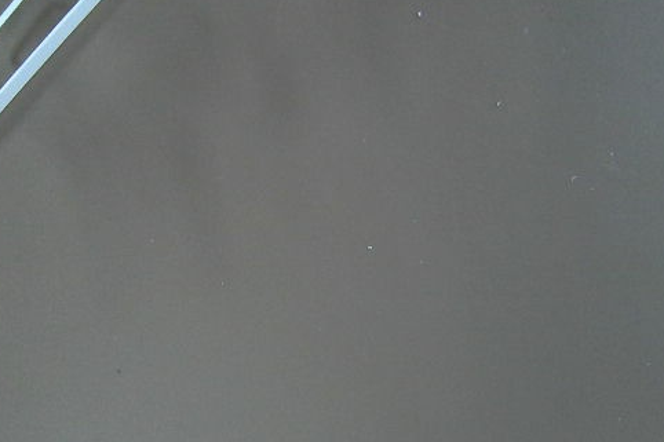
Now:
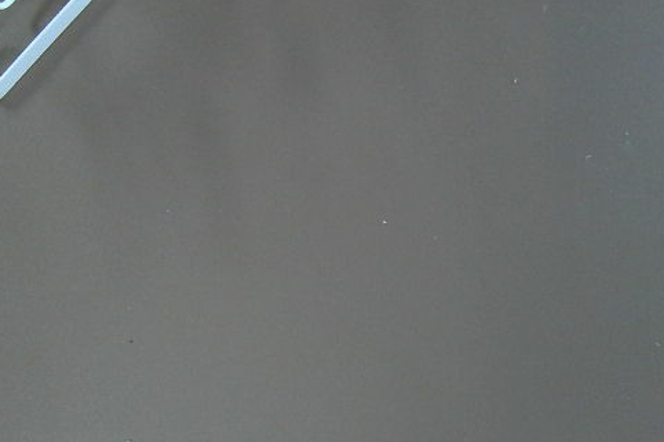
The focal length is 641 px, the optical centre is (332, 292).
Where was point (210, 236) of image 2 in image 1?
[194, 265]
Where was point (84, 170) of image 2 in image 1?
[67, 202]
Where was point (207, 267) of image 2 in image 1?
[192, 296]
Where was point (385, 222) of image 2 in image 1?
[369, 248]
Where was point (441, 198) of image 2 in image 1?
[425, 223]
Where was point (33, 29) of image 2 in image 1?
[13, 63]
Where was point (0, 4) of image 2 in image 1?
out of view
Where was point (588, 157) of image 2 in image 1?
[573, 179]
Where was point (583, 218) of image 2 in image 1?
[568, 239]
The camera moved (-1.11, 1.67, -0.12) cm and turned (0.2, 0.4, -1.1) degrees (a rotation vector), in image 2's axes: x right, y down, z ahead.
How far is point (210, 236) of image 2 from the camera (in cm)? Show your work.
Same point in image 1: (194, 265)
Lens distortion: small
Without the rotation = (194, 265) rotated by (-0.2, -0.4, 1.1) degrees = (190, 265)
Disparity in y = 265 - 236 = 29 px
Pixels from centre = 265 - 292 = -27 px
Depth = (focal length · move down - pixels from centre · move ahead) / disparity = (641 · 1.67 - (-27) · (-0.12)) / 29 = (1070.47 - 3.24) / 29 = 1067.23 / 29 = 36.8 cm
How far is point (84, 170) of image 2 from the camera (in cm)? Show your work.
Same point in image 1: (67, 202)
Lens distortion: small
Without the rotation = (67, 202) rotated by (-0.2, -0.4, 1.1) degrees = (64, 199)
Disparity in y = 199 - 170 = 29 px
Pixels from centre = 199 - 292 = -93 px
Depth = (focal length · move down - pixels from centre · move ahead) / disparity = (641 · 1.67 - (-93) · (-0.12)) / 29 = (1070.47 - 11.16) / 29 = 1059.31 / 29 = 36.5 cm
